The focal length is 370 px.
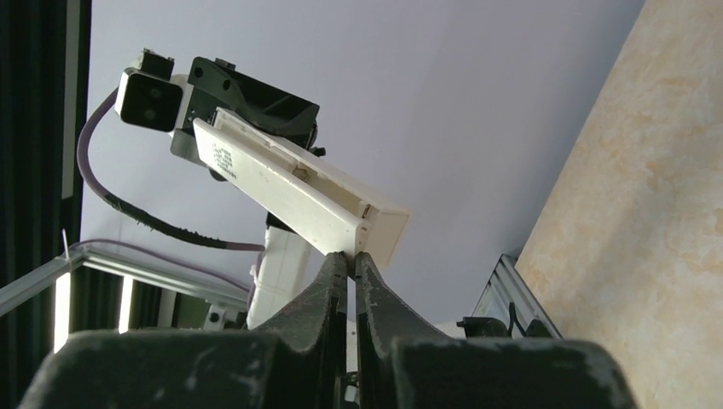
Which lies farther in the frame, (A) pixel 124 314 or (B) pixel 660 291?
(A) pixel 124 314

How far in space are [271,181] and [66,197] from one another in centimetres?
259.4

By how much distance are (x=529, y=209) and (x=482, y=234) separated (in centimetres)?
11.0

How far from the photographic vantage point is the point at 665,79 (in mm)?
491

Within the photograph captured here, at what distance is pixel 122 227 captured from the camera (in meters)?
0.834

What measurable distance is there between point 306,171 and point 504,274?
27.41 inches

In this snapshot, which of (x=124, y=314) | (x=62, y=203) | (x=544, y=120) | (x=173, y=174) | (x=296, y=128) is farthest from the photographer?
(x=124, y=314)

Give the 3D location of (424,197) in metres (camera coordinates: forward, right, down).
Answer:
(0.772, 0.130, -0.020)

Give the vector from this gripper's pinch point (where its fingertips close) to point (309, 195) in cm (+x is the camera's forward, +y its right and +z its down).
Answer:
(0.9, -1.9, -2.5)

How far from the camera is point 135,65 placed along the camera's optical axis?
30.1 centimetres

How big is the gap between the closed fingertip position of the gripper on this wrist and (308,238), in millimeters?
27

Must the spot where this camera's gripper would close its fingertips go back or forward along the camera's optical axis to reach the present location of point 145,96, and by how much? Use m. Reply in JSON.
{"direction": "forward", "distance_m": 0.143}

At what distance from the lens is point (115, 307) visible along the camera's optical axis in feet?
7.525

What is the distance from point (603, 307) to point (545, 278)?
14.6 centimetres

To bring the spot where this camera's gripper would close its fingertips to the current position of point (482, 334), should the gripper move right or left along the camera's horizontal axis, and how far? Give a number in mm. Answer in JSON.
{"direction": "right", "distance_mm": 173}

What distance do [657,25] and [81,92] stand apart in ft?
8.270

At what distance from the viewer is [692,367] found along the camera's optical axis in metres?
0.355

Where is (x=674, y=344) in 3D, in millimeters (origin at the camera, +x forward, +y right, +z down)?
(379, 326, 143)

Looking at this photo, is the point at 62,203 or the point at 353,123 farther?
the point at 62,203

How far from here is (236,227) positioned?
2.690 feet

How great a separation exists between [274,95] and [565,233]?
21.23 inches

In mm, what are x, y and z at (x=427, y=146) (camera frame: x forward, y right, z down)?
(736, 131, -120)

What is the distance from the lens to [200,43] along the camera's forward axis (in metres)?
0.691

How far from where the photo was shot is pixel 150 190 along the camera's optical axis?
2.628 feet

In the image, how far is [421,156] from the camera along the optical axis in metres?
0.743

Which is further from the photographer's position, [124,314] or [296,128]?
[124,314]

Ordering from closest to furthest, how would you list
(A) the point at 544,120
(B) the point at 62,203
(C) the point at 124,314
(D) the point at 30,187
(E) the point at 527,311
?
(E) the point at 527,311
(A) the point at 544,120
(D) the point at 30,187
(B) the point at 62,203
(C) the point at 124,314
